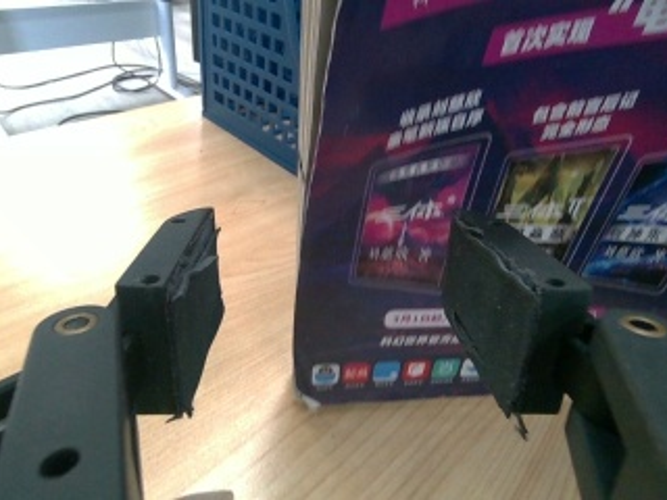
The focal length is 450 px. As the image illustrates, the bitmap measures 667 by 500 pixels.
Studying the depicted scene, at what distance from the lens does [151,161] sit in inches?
15.43

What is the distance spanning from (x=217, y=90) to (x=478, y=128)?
0.357 meters

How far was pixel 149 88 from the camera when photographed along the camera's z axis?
187.9 centimetres

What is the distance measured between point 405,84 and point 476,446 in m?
0.181

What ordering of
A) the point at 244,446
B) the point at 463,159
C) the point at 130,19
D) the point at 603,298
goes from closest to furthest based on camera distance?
the point at 463,159 < the point at 603,298 < the point at 244,446 < the point at 130,19

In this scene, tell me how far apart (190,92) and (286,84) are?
169.4 centimetres

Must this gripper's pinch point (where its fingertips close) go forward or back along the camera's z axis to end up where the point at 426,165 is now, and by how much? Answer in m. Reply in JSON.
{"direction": "forward", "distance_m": 0.044}

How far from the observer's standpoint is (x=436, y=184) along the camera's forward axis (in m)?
0.157

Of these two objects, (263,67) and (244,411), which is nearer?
(244,411)

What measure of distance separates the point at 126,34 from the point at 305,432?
1.803 m

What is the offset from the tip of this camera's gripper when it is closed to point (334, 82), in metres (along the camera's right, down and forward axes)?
(0.003, -0.044, 0.023)

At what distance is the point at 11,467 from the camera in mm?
46

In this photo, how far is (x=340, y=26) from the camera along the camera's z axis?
0.121 m

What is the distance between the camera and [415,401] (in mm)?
244

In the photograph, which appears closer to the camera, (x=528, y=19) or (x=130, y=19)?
(x=528, y=19)

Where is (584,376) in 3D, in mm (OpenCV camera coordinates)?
(39, 20, 73)

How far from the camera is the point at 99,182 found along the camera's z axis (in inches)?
14.07

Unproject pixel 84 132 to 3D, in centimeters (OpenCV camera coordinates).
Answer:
(-23.7, -11.2, 41.4)

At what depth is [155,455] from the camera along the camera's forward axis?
0.201 m

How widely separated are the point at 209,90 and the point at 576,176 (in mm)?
384

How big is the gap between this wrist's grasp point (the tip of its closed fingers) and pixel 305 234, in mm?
54

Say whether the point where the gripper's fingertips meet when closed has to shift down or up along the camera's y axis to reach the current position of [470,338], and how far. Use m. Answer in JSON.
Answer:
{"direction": "down", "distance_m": 0.023}

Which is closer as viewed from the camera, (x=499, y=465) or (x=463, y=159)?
(x=463, y=159)

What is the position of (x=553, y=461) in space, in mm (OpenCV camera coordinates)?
(107, 104, 228)

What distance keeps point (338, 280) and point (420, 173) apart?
2.03 inches

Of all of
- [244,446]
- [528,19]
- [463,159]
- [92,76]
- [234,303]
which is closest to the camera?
[528,19]

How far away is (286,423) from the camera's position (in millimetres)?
223
